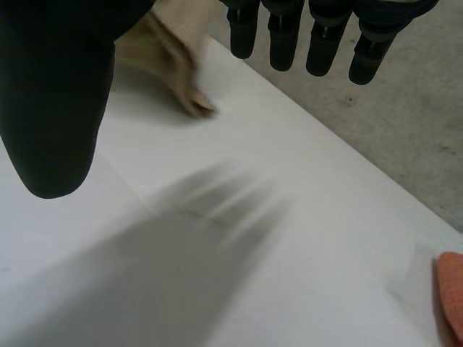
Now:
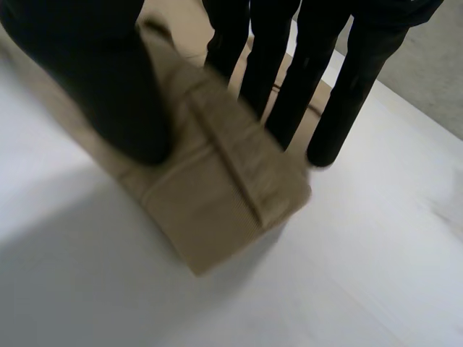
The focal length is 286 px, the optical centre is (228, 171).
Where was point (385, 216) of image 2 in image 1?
[342, 296]
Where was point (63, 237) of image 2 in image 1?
[80, 324]
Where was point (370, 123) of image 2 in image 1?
[341, 200]
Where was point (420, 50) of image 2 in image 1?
[391, 129]
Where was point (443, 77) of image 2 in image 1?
[411, 153]
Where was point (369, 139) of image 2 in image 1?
[337, 218]
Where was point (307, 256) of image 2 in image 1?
[267, 337]
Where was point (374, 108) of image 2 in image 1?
[347, 183]
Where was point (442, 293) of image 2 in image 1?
out of view
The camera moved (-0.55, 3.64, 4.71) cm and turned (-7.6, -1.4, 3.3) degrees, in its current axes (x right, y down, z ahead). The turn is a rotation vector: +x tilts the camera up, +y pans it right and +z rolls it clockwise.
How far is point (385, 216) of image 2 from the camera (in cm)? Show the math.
In image 1: (342, 296)
Lens distortion: small
With the camera's turn undone = (342, 296) rotated by (7.6, 1.4, -3.3) degrees = (350, 247)
Disparity in x = 350 - 385 = -35 px
Pixels from centre = 350 - 228 = 122 px
Depth = (focal length * move right - pixels from centre * move ahead) / disparity = (286 * (-0.55) - 122 * 4.71) / (-35) = (-157.3 - 574.62) / (-35) = -731.92 / (-35) = 20.9 cm
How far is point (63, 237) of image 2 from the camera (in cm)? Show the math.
In image 1: (80, 324)
Lens distortion: small
With the camera's turn undone = (80, 324) rotated by (7.6, 1.4, -3.3) degrees = (105, 284)
Disparity in y = 284 - 237 = 47 px
Pixels from centre = 284 - 171 = 113 px
Depth = (focal length * move down - pixels from centre * move ahead) / disparity = (286 * 3.64 - 113 * 4.71) / 47 = (1041.04 - 532.23) / 47 = 508.81 / 47 = 10.8 cm
